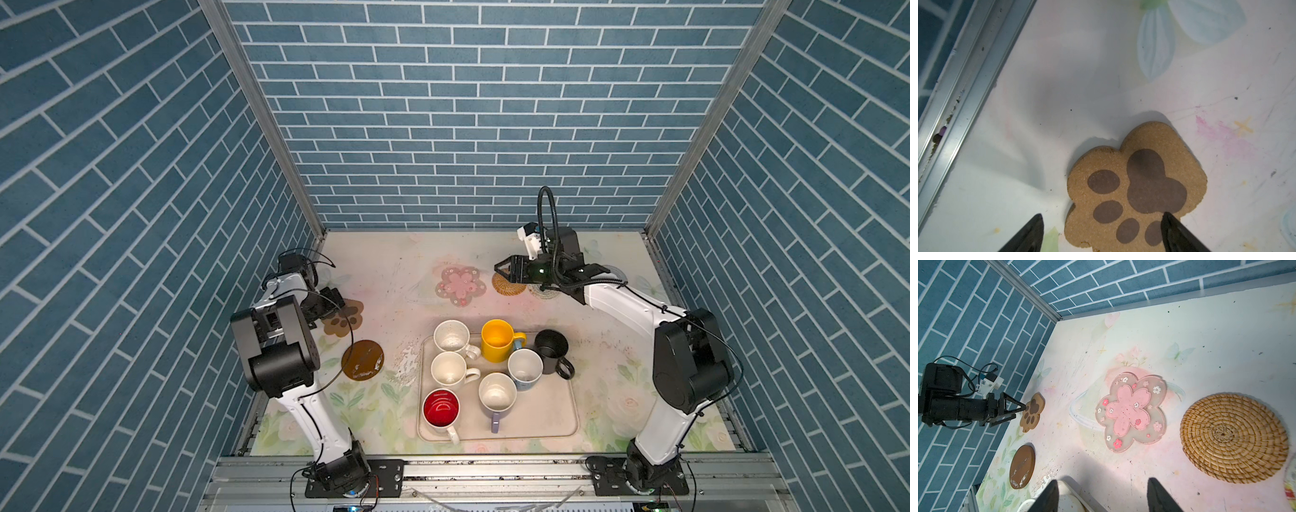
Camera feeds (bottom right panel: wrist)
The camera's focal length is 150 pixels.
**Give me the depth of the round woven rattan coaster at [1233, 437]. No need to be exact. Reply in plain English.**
The distance between the camera and the round woven rattan coaster at [1233, 437] comes out to 199 mm.

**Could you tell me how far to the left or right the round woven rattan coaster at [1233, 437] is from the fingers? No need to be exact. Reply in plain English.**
Measured sideways from the fingers, the position of the round woven rattan coaster at [1233, 437] is 173 mm right.

